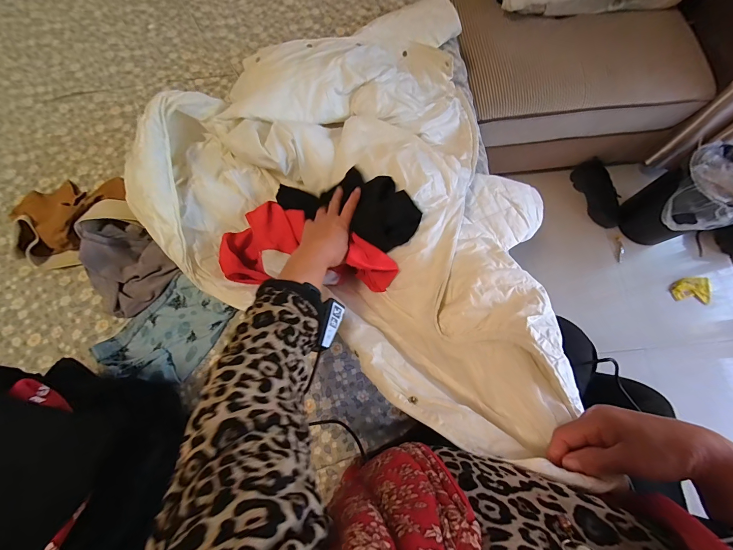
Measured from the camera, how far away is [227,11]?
0.78 m

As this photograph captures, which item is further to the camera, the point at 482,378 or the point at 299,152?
the point at 299,152

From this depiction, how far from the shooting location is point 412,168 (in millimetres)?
520

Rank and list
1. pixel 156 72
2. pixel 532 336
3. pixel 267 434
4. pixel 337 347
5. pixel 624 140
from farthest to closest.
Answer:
pixel 624 140
pixel 156 72
pixel 337 347
pixel 532 336
pixel 267 434

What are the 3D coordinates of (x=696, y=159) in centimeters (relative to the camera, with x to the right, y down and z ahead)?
(95.2, -33.3, 89.8)

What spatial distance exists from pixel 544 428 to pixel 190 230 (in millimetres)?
590

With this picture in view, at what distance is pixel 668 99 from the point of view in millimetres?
941

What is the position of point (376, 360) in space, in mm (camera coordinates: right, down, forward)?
(13, 112, 407)

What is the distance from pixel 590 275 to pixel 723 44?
757mm

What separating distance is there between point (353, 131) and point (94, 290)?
21.81 inches

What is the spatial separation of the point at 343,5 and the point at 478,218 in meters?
0.64

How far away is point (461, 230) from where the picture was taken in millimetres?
499

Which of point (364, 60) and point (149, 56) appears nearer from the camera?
point (364, 60)

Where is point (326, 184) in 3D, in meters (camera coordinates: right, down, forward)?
(-0.074, -0.166, 0.573)

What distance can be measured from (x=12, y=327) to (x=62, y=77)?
584 millimetres

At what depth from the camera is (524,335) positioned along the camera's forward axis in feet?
1.24

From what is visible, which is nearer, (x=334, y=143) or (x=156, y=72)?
(x=334, y=143)

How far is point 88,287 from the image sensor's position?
57.2 centimetres

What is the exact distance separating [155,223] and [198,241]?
2.62 inches

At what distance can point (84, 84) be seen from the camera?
71.7 cm

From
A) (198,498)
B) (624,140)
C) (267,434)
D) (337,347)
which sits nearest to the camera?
(198,498)

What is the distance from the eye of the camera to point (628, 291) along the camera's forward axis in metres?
1.18

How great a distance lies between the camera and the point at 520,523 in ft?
0.73
